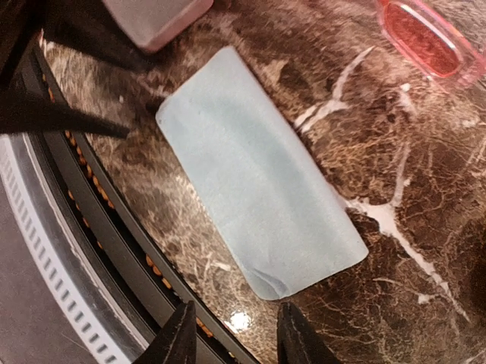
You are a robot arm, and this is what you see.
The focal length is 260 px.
**Question:** In the tool frame, what's the up/down move from the current aim to the pink case @ (x=150, y=23) in cm? Roughly is fine. Use a full sentence.
**Answer:** To bring the jaws onto the pink case @ (x=150, y=23) vertically in the wrist view, the gripper should travel 13 cm up.

**Question:** Q: in the tool frame, how should the end effector translate to align with the light blue cloth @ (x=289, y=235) in cm? Roughly is fine. Use a full sentence.
**Answer:** In the wrist camera view, aligning the jaws with the light blue cloth takes a move of 3 cm to the right and 0 cm up.

**Question:** Going 6.8 cm along the direction the fingers point: short of the light blue cloth still? True or false?
**Answer:** false

